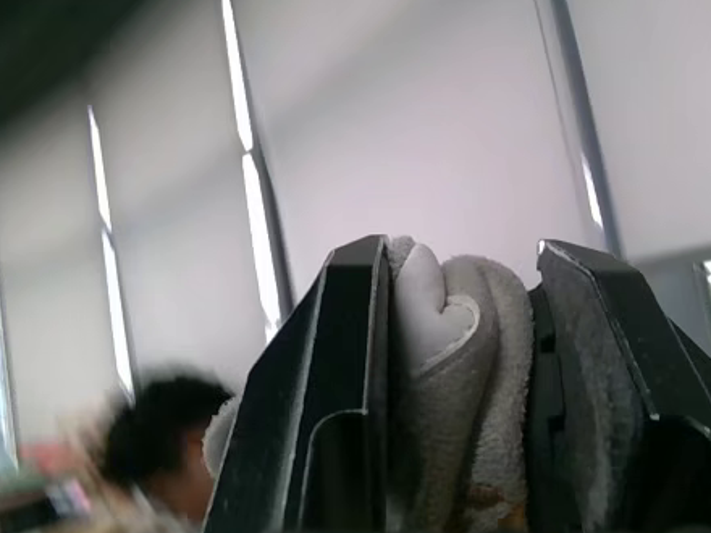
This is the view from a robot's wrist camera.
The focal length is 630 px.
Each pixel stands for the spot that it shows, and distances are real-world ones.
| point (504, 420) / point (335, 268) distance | 0.029 meters |
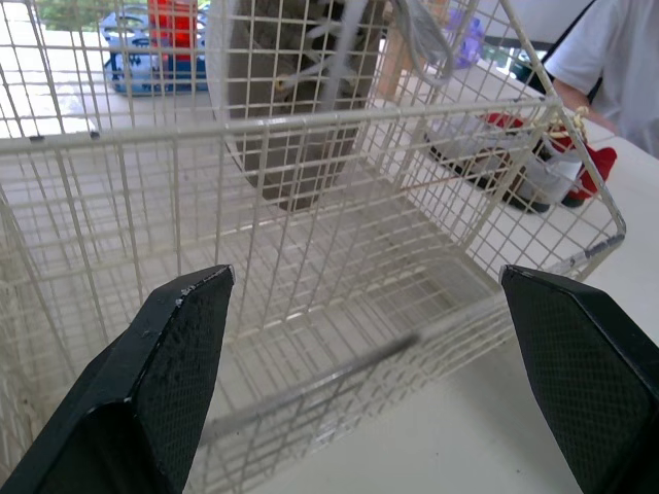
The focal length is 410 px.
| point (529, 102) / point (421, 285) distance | 0.137 meters |
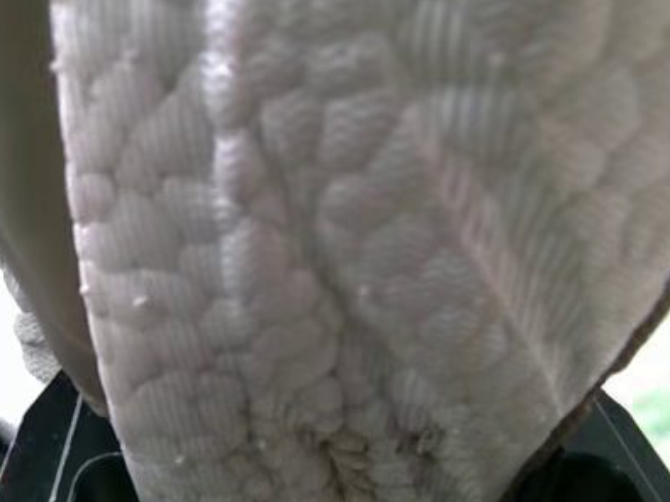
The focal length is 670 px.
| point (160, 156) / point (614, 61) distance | 0.046 meters |
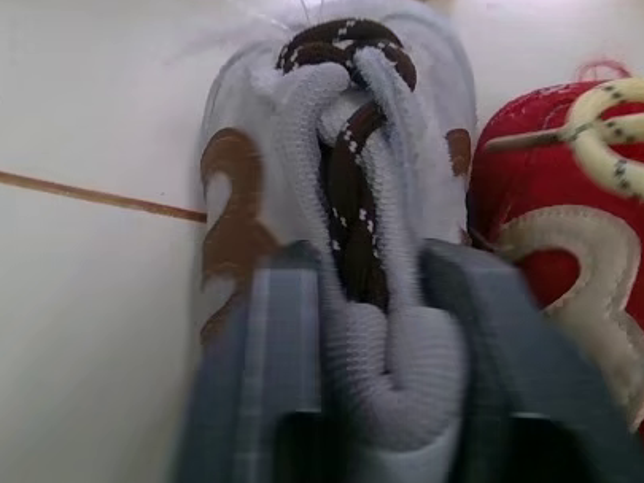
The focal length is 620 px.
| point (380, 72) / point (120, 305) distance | 0.088 meters |
